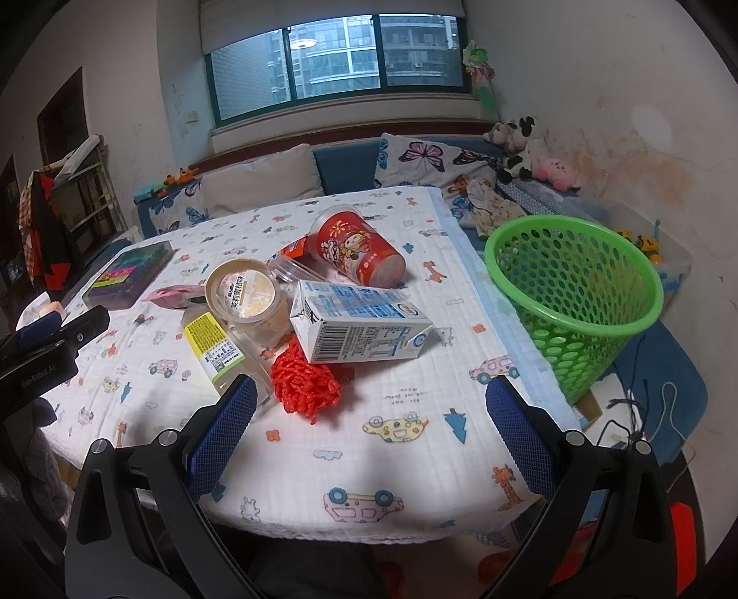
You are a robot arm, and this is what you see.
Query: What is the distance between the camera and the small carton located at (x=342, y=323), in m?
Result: approximately 0.199 meters
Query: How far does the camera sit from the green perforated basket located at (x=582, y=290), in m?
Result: approximately 0.415 meters
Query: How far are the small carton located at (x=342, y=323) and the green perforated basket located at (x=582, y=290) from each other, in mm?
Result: approximately 461 millimeters
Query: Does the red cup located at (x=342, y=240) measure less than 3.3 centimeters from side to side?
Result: nope
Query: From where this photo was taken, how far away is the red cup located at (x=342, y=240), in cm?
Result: approximately 33.7 centimeters
